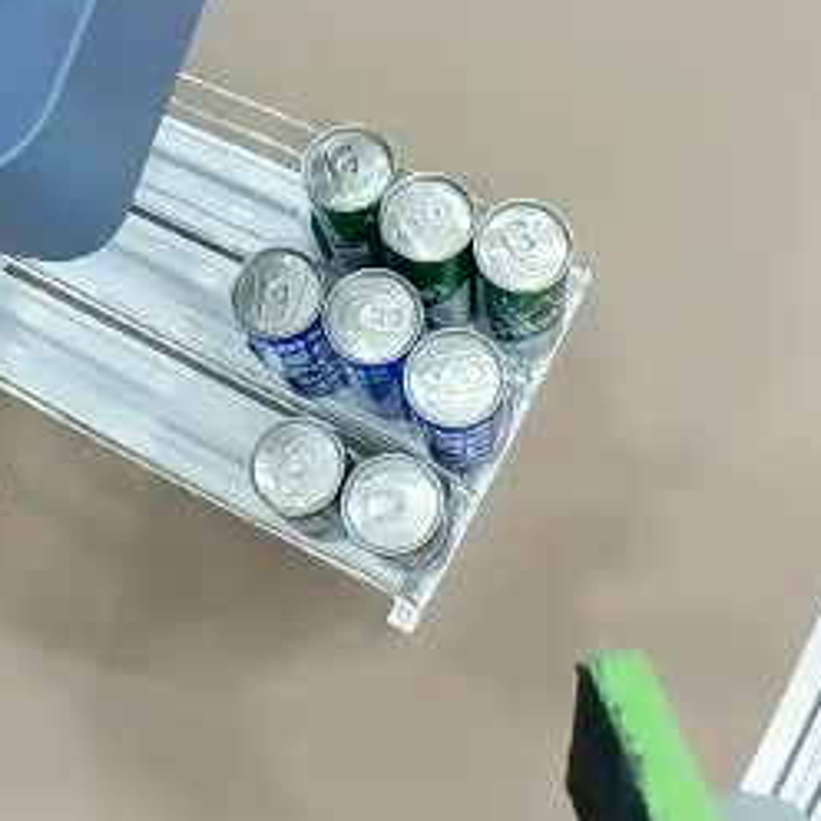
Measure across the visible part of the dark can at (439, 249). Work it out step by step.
True span ≈ 4.5 cm
Edge pixels: (385, 249), (471, 249)
Apparent span = 471 − 385 = 86 px
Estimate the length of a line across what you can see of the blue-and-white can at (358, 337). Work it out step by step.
True span ≈ 4.2 cm
Edge pixels: (327, 332), (409, 347)
Apparent span = √((409 − 327)² + (347 − 332)²) = 83 px
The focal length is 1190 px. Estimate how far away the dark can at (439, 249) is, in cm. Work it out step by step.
Depth = focal length × true span / apparent span = 1190 × 4.5 / 86 = 62.3 cm
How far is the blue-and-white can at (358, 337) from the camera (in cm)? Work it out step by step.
Depth = focal length × true span / apparent span = 1190 × 4.2 / 83 = 60.2 cm
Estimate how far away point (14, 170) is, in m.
0.453
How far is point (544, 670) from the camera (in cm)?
67.1
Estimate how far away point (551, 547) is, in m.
0.692
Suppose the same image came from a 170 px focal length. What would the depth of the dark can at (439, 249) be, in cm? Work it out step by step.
Depth = focal length × true span / apparent span = 170 × 4.5 / 86 = 8.9 cm
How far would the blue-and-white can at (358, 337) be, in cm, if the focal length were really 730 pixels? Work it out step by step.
Depth = focal length × true span / apparent span = 730 × 4.2 / 83 = 36.9 cm
